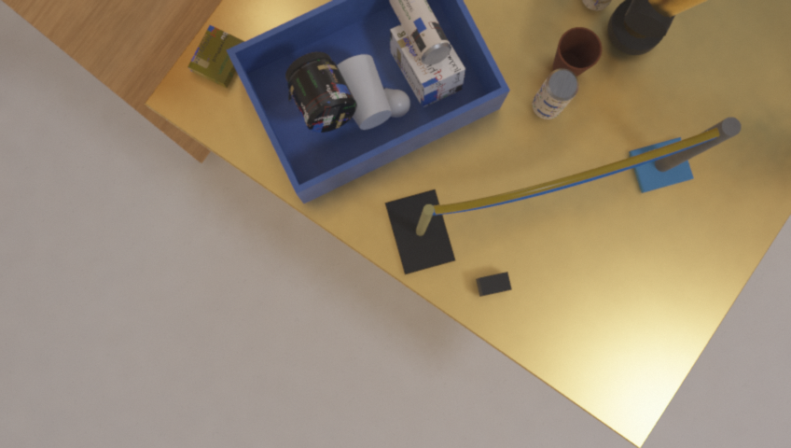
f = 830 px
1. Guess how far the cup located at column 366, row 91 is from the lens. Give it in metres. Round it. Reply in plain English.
It's roughly 1.3 metres from the lens.
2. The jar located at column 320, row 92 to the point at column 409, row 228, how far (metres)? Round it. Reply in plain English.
0.3 metres
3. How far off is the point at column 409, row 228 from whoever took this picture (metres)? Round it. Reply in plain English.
1.4 metres from the camera.
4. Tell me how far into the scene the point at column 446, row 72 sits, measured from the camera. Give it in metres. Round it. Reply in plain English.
Close to 1.3 metres.
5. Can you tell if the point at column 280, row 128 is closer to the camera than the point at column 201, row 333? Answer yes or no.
yes
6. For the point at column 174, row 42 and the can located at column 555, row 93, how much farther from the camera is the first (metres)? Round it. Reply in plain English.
That's about 0.3 metres.
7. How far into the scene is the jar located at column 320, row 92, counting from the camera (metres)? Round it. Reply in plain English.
Estimated at 1.3 metres.
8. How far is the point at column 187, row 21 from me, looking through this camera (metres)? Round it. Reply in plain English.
The point at column 187, row 21 sits about 1.6 metres away.
